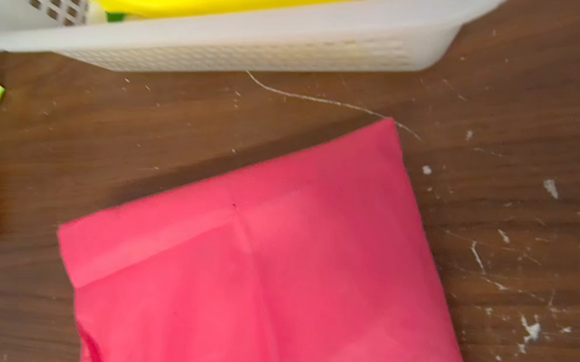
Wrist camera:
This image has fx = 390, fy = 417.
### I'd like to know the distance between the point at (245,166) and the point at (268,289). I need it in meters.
0.104 meters

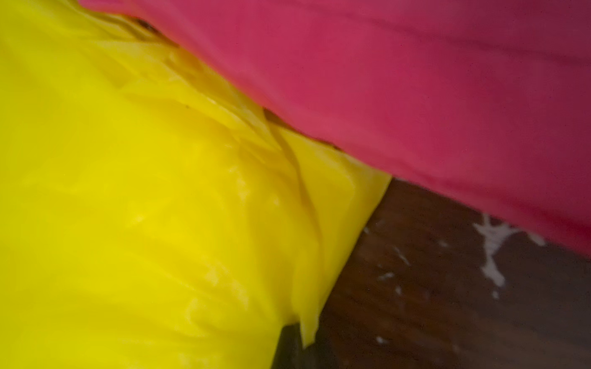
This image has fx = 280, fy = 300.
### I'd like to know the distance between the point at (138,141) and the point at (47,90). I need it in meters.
0.039 meters

